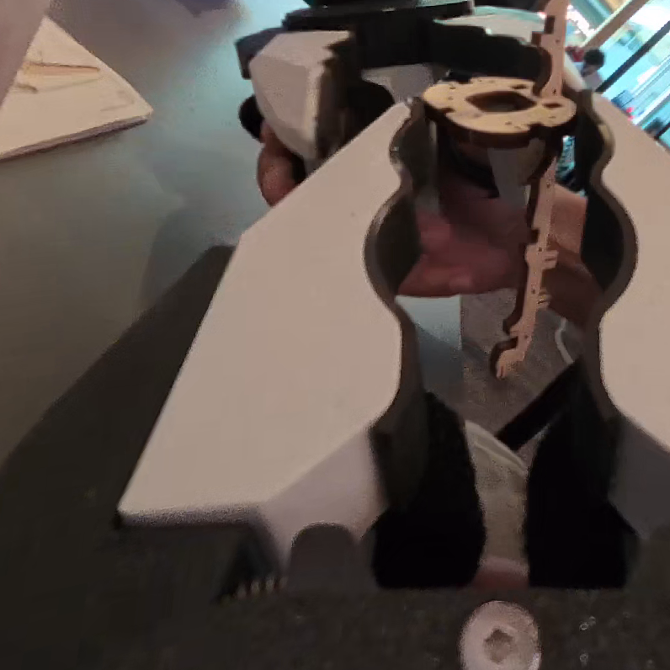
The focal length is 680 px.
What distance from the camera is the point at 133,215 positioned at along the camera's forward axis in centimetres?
24.5

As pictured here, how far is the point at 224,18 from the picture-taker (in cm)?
43.4

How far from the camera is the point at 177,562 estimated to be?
70 mm

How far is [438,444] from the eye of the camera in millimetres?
253

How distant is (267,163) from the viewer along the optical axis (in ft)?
0.79
